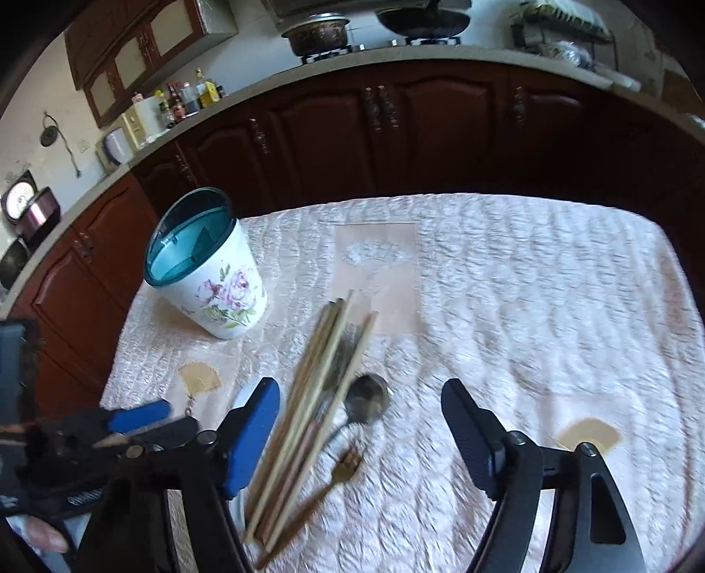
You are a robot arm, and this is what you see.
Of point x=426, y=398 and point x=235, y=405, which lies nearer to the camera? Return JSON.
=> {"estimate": "point x=426, y=398"}
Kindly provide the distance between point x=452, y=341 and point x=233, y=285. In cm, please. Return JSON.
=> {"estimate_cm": 21.6}
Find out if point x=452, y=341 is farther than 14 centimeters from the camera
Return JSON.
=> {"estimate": true}
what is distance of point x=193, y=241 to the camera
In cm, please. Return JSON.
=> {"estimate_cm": 27.9}
